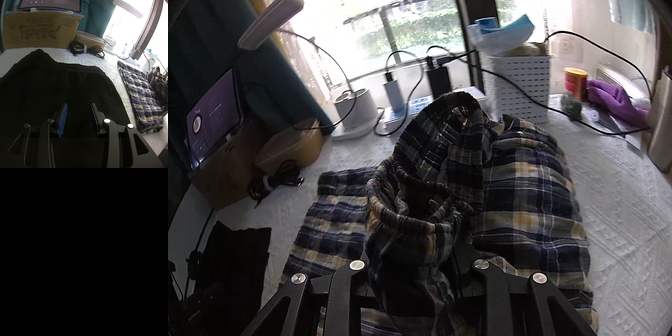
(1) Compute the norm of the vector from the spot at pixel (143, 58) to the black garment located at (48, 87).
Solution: 611 mm.
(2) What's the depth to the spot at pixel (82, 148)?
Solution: 88 mm.
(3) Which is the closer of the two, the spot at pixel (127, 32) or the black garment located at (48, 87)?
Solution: The black garment located at (48, 87).
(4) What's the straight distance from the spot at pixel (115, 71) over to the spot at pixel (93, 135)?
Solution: 240 mm.
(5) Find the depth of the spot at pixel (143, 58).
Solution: 427 mm.
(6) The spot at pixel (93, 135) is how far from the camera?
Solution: 107 mm.
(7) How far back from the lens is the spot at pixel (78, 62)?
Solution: 235 mm.
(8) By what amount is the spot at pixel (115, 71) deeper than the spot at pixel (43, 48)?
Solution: 52 mm.
